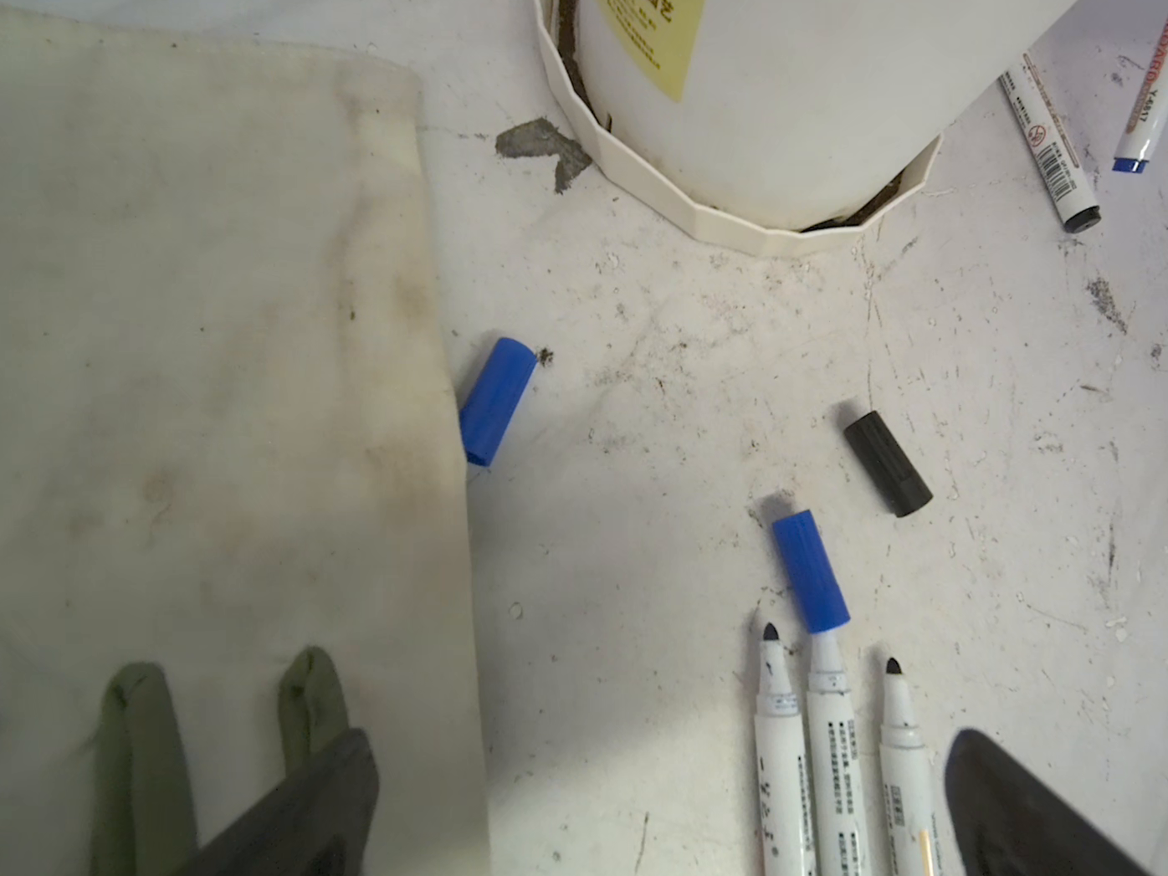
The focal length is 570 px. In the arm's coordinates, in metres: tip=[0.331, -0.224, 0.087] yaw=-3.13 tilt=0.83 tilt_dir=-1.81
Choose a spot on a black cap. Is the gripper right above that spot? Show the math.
Black cap: at (890, 469)
Where the gripper would land: (596, 723)
Offset right in the picture ≈ 0.095 m
Offset up in the picture ≈ 0.070 m
Picture right, in the arm's axes = (cos(yaw), sin(yaw)) = (cos(-3.13), sin(-3.13)) = (-1.000, -0.012)
Picture up, in the arm's axes = (-sin(yaw), cos(yaw)) = (0.012, -1.000)
Move = offset right × picture right + offset up × picture up = 0.095 × (-1.000, -0.012) + 0.070 × (0.012, -1.000) = (-0.094, -0.071) m
Goal = tip + move = (0.331, -0.224) + (-0.094, -0.071) = (0.237, -0.295) m
Length of the move = √((-0.094)² + (-0.071)²) = 0.118 m
Lined up (within 0.02 m)? 0.118 ≥ 0.02, so no
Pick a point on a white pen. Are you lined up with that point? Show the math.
White pen: at (907, 762)
Where the gripper would land: (596, 723)
Offset right in the picture ≈ 0.090 m
Offset up in the picture ≈ -0.013 m
Picture right, in the arm's axes = (cos(yaw), sin(yaw)) = (cos(-3.13), sin(-3.13)) = (-1.000, -0.012)
Picture up, in the arm's axes = (-sin(yaw), cos(yaw)) = (0.012, -1.000)
Move = offset right × picture right + offset up × picture up = 0.090 × (-1.000, -0.012) + (-0.013) × (0.012, -1.000) = (-0.090, 0.012) m
Goal = tip + move = (0.331, -0.224) + (-0.090, 0.012) = (0.241, -0.212) m
Length of the move = √((-0.090)² + 0.012²) = 0.091 m
Lined up (within 0.02 m)? 0.091 ≥ 0.02, so no
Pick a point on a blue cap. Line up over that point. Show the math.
Blue cap: at (817, 591)
Where the gripper would land: (596, 723)
Offset right in the picture ≈ 0.064 m
Offset up in the picture ≈ 0.032 m
Picture right, in the arm's axes = (cos(yaw), sin(yaw)) = (cos(-3.13), sin(-3.13)) = (-1.000, -0.012)
Picture up, in the arm's axes = (-sin(yaw), cos(yaw)) = (0.012, -1.000)
Move = offset right × picture right + offset up × picture up = 0.064 × (-1.000, -0.012) + 0.032 × (0.012, -1.000) = (-0.064, -0.033) m
Goal = tip + move = (0.331, -0.224) + (-0.064, -0.033) = (0.267, -0.257) m
Length of the move = √((-0.064)² + (-0.033)²) = 0.072 m
Lined up before moving (within 0.02 m)? 0.072 ≥ 0.02, so no
